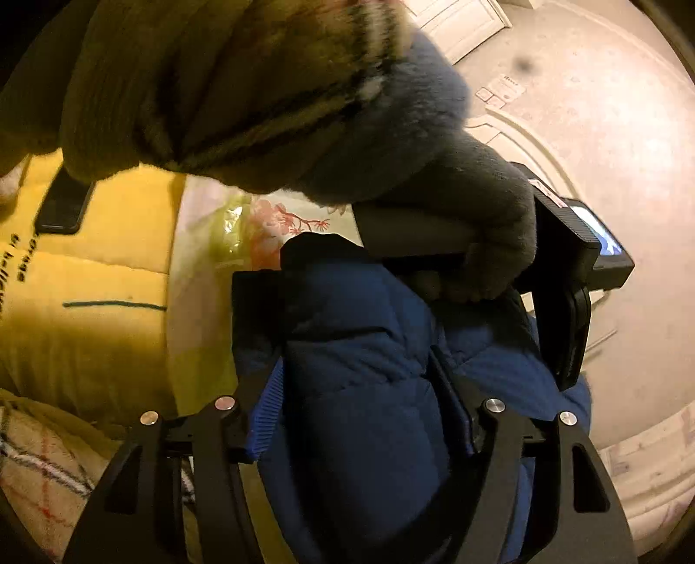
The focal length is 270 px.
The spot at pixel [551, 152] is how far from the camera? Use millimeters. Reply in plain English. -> Roughly 973 mm from the viewpoint.
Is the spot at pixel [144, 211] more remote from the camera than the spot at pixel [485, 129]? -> No.
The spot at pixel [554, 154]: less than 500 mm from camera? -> No.
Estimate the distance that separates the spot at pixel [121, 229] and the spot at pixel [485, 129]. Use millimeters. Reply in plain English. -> About 1772 mm.
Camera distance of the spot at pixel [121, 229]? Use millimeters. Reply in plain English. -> The camera is 261 mm from the spot at pixel [121, 229].
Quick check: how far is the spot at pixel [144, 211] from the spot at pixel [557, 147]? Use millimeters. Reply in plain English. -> I'd say 1663 mm.
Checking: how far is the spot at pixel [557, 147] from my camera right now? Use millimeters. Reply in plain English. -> Roughly 956 mm from the viewpoint.
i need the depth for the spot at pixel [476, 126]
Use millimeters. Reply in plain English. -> Roughly 1334 mm.
